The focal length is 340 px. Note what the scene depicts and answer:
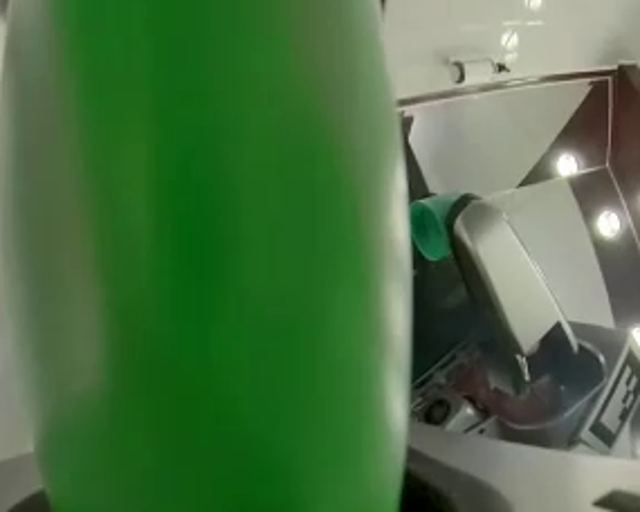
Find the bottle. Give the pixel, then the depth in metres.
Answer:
[203, 239], 0.044 metres

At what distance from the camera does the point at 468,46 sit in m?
0.788

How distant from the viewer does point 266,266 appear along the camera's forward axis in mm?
47

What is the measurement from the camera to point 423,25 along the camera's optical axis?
69.1 centimetres

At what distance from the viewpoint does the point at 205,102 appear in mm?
42

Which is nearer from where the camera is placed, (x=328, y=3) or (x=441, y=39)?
(x=328, y=3)

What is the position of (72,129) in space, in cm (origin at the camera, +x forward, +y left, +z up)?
(4.1, 3.7, 2.0)

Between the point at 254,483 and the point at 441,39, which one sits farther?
the point at 441,39

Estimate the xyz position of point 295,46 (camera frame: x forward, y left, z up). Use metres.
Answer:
(0.047, 0.003, 0.033)

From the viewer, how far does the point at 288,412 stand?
5.1 cm

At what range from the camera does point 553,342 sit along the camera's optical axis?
0.146 m

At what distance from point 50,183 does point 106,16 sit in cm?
2.8

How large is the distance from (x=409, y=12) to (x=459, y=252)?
2.409ft

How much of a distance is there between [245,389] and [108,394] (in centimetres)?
2.3

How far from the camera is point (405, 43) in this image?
73.4 centimetres

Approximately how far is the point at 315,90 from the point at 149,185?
0.097ft

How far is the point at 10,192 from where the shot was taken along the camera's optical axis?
43 millimetres
